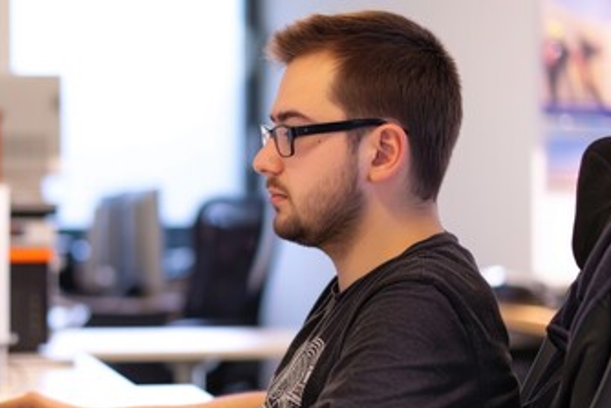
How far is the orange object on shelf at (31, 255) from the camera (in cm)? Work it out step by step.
Endpoints: (9, 254), (53, 254)
Actual size ≈ 10.7 cm
Size in the image = 53 − 9 = 44 px
Focal length ≈ 1240 px
Depth = focal length × actual size / size in the image = 1240 × 10.7 / 44 = 301.5 cm
